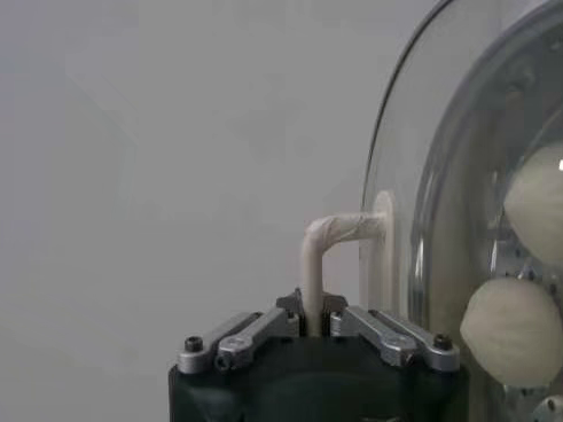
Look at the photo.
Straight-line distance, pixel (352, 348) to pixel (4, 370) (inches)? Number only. 21.0
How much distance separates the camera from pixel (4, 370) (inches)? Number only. 19.4
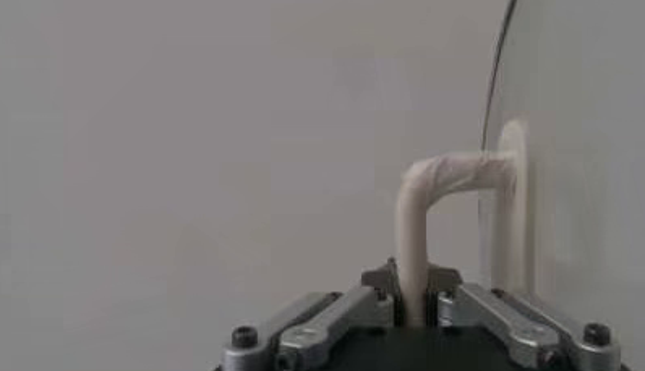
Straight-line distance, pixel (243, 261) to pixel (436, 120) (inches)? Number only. 10.1
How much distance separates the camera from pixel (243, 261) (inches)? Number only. 23.4
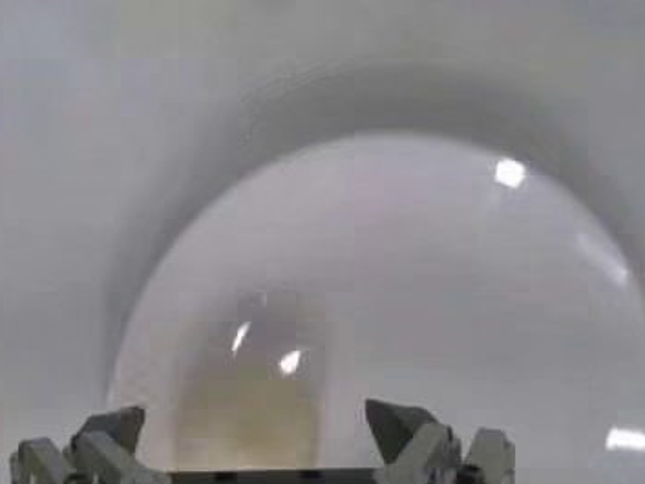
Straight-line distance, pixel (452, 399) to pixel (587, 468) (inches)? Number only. 3.6
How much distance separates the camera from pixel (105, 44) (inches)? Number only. 13.4
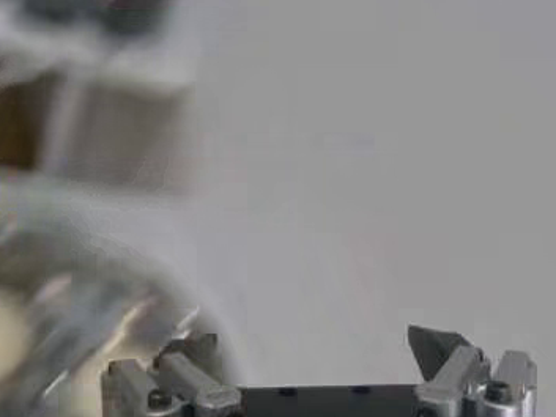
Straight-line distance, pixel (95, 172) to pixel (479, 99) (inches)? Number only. 31.5
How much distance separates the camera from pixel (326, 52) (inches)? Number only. 28.9
